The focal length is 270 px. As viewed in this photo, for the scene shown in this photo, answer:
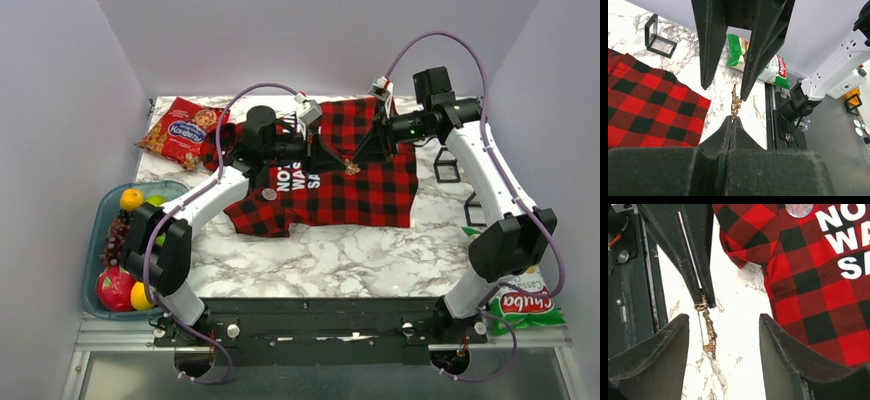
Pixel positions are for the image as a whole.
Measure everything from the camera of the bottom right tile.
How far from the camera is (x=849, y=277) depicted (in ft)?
1.21

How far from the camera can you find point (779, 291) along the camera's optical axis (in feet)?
1.38

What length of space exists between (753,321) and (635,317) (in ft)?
0.83

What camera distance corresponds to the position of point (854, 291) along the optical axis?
359mm

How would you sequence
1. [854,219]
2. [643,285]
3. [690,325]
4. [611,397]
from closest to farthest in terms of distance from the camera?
1. [611,397]
2. [854,219]
3. [690,325]
4. [643,285]

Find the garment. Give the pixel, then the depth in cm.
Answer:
(868,298), 35.1 cm

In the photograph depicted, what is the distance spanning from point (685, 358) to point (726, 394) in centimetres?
31.8

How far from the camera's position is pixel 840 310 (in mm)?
360

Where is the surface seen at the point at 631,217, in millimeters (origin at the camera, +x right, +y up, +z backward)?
(-245, 193, -588)

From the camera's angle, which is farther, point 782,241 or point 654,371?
point 782,241

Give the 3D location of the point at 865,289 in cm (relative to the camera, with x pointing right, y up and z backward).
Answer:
(16.8, 1.7, -35.5)

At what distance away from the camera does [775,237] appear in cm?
42.4

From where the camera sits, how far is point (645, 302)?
53.5 cm

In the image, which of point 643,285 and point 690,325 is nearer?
point 690,325

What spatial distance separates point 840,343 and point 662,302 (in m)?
0.34

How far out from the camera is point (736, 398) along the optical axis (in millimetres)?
425

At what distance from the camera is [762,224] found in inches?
16.98

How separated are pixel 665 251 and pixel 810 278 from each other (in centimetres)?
27.4
